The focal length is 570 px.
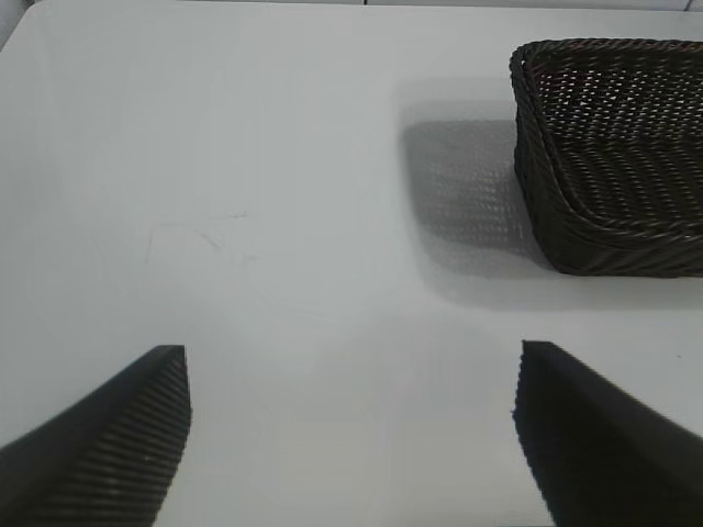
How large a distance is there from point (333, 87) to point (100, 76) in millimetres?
229

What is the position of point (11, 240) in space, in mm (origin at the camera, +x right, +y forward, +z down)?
(-264, 435, -6)

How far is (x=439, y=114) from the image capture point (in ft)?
1.822

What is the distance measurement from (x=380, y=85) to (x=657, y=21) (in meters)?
0.362

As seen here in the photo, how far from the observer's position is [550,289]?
0.432 m

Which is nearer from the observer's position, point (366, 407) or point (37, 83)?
point (366, 407)

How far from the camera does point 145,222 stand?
0.453m

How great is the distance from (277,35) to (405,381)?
0.420 m

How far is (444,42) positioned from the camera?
63.1 cm

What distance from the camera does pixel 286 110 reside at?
54.7cm

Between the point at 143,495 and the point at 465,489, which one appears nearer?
the point at 143,495

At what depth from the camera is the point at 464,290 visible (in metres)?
0.427

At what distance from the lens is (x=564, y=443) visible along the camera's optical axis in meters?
0.103

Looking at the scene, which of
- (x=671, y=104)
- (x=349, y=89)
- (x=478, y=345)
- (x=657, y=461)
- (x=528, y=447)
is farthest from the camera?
(x=349, y=89)

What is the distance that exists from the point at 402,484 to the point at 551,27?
0.546 m

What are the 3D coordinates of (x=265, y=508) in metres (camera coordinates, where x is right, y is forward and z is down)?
(-0.053, 0.327, 0.149)

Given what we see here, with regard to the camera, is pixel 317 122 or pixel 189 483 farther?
pixel 317 122

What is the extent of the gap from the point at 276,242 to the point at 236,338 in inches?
3.49

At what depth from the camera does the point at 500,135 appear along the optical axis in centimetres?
54.1

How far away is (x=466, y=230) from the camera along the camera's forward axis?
1.526ft

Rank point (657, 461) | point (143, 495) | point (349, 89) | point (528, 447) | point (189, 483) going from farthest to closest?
1. point (349, 89)
2. point (189, 483)
3. point (528, 447)
4. point (143, 495)
5. point (657, 461)

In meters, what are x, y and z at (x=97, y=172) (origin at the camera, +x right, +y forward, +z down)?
(-0.221, 0.484, -0.065)

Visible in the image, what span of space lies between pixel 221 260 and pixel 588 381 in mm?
363
